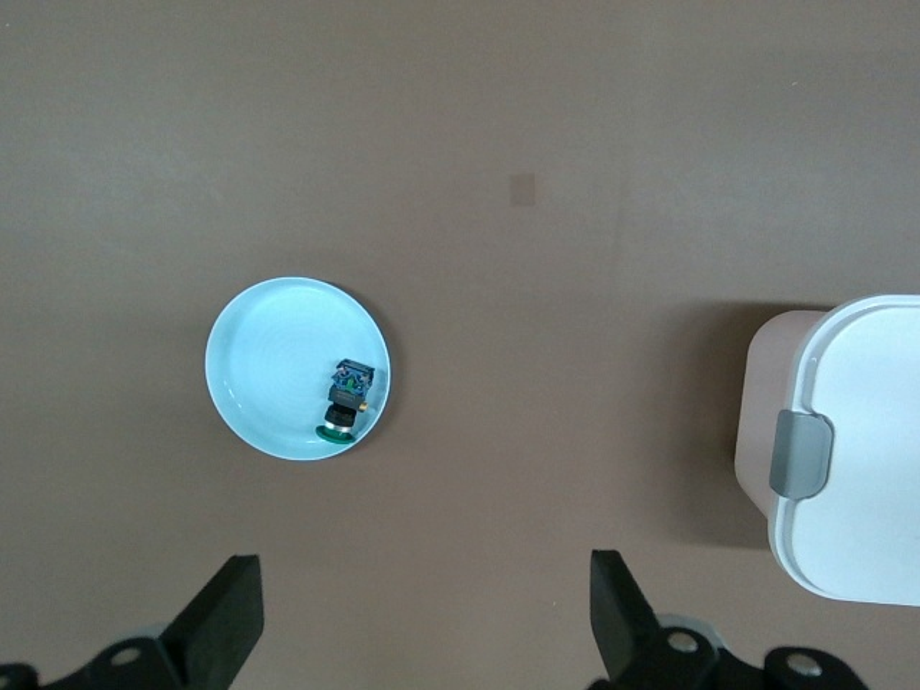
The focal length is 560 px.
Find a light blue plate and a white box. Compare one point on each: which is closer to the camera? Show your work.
Light blue plate: pixel (273, 358), depth ~ 55.9 cm
White box: pixel (864, 460), depth ~ 40.4 cm
Comparison: 40.4 < 55.9
Closer: white box
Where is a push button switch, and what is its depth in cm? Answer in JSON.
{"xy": [345, 398], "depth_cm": 53.5}
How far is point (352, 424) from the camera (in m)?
0.553
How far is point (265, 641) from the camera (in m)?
0.617
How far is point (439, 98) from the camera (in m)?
0.516
